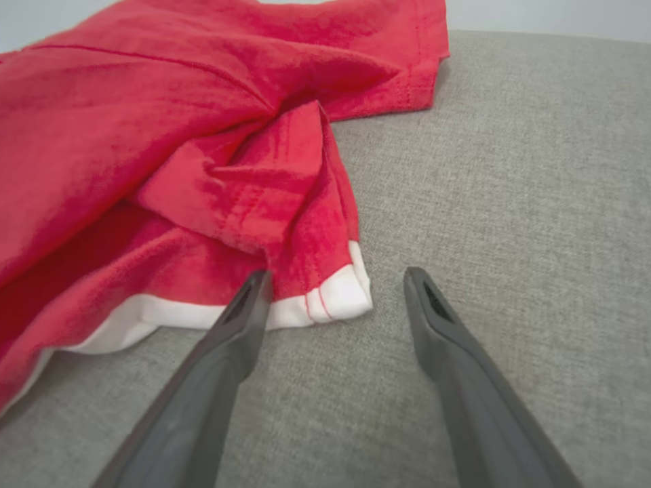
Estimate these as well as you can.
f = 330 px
1. Where along the depth axis is the surface at <80, 392>, counting from the camera in m? Leave out the unit.
0.106
2. Where along the depth axis is the surface at <562, 242>, counting from the camera in m? Leave out the unit.
0.100
3. Where along the depth axis is the surface at <386, 377>, counting from the camera in m? Leave out the unit.
0.087
4. Where along the depth axis is the surface at <245, 139>, counting from the camera in m? Leave out the unit.
0.134
